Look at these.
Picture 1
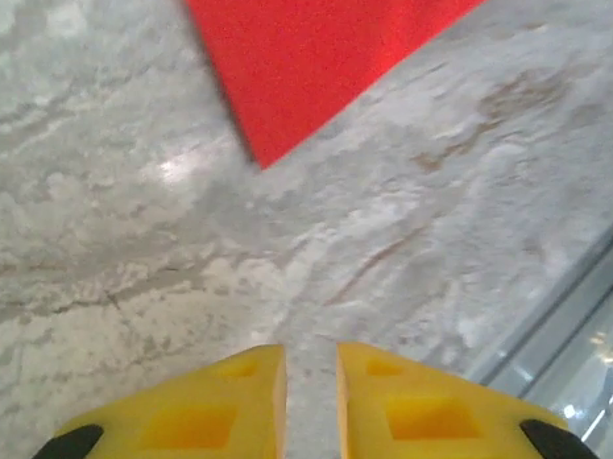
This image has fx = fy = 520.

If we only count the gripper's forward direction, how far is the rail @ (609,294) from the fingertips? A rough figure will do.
The rail @ (609,294): 13 cm.
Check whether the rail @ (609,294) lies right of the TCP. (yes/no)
yes
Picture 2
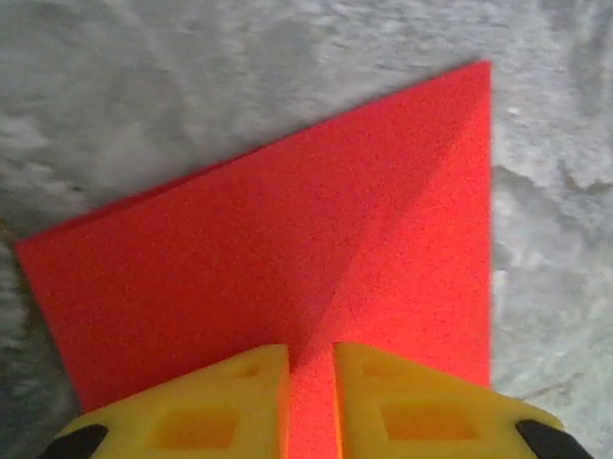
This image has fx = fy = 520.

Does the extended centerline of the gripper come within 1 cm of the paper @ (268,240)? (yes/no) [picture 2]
no
